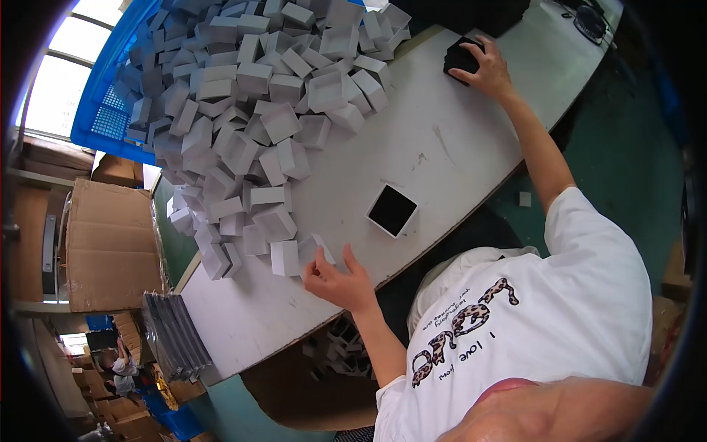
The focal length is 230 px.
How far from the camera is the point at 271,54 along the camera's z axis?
38.9cm

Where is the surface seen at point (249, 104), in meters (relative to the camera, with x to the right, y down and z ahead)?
(-0.286, -0.321, 0.515)

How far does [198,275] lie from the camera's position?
0.656m

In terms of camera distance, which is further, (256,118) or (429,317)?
(256,118)

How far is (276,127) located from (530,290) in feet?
1.826

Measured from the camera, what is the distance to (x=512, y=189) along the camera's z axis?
0.987 meters

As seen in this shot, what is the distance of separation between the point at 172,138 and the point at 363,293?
640 mm

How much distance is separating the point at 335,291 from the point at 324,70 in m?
0.462

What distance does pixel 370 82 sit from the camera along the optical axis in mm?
412

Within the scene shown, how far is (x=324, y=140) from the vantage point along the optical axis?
508mm

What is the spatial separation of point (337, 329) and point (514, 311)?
3.687 ft

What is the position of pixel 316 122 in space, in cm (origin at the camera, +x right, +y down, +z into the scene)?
(-9.7, -25.9, 54.9)

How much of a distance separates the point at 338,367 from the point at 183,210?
115.8 cm

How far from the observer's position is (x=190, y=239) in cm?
69.1

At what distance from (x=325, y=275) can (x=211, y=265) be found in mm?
389

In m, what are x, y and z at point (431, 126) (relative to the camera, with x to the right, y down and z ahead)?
(0.169, -0.208, 0.444)

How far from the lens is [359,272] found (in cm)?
40.4

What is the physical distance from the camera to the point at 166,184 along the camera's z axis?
846 millimetres

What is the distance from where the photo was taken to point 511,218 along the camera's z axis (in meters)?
1.028
